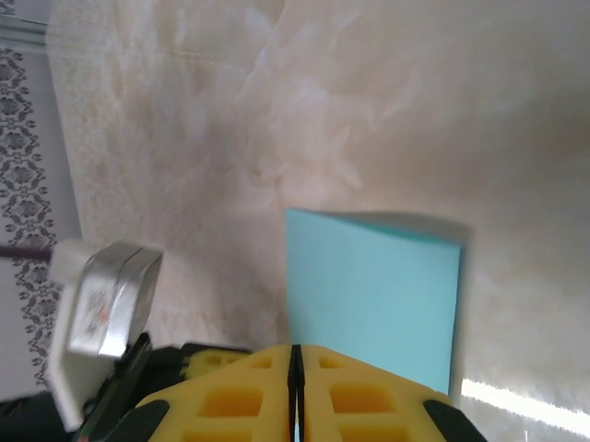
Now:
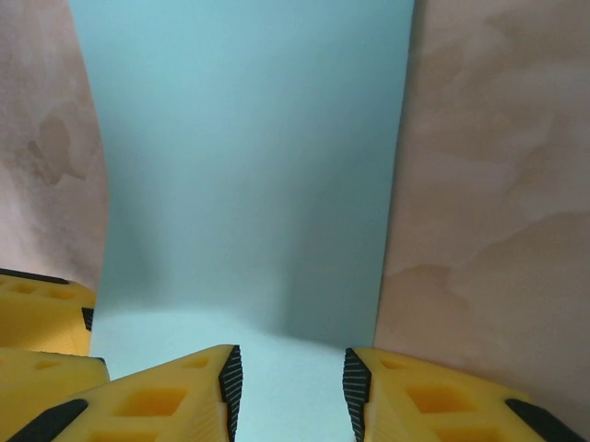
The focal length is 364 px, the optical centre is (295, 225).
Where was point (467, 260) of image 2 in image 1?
out of view
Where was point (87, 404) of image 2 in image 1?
on the gripper
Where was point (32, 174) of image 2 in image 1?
[221, 330]
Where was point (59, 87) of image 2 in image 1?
[247, 295]
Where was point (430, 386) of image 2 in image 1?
on the gripper
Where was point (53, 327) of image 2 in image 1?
out of view
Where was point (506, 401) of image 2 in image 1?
on the gripper
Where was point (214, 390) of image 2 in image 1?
on the gripper
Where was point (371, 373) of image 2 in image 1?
on the gripper
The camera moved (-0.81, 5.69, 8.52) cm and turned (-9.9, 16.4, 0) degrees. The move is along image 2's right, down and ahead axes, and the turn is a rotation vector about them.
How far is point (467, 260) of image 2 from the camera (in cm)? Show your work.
Match in image 1: out of view, so can't triangulate
Depth ~ 6.9 cm
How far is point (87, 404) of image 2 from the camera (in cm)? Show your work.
Match in image 1: it moves with the camera, so can't triangulate
Depth ~ 6.2 cm
